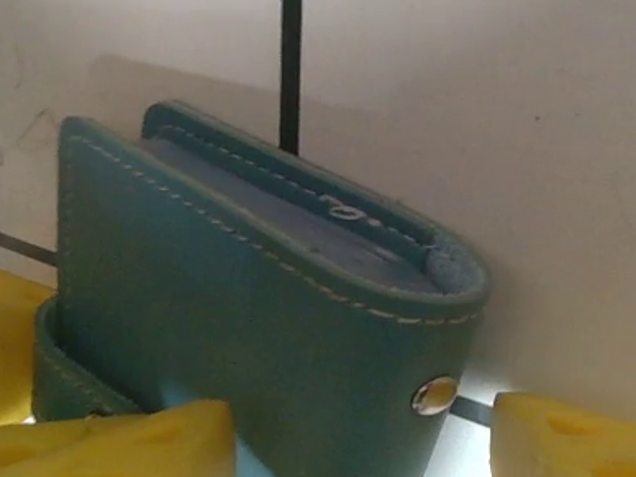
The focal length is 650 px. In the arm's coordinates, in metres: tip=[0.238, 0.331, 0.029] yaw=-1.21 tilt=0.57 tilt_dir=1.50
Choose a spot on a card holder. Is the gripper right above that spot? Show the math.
Card holder: pixel (236, 274)
Where the gripper would land: (361, 431)
Gap right in the image: about -0.016 m
Gap up in the image: about 0.023 m
Image right, in the arm's axes = (cos(yaw), sin(yaw)) = (cos(-1.21), sin(-1.21)) = (0.353, -0.936)
Image up, in the arm's axes = (-sin(yaw), cos(yaw)) = (0.936, 0.353)
Move = gap right * image right + gap up * image up = -0.016 * (0.353, -0.936) + 0.023 * (0.936, 0.353) = (0.016, 0.023) m
Goal = tip + move = (0.238, 0.331) + (0.016, 0.023) = (0.254, 0.354) m
Length of the move = sqrt(0.016^2 + 0.023^2) = 0.028 m
Lined up (within 0.02 m)? 0.028 >= 0.02, so no
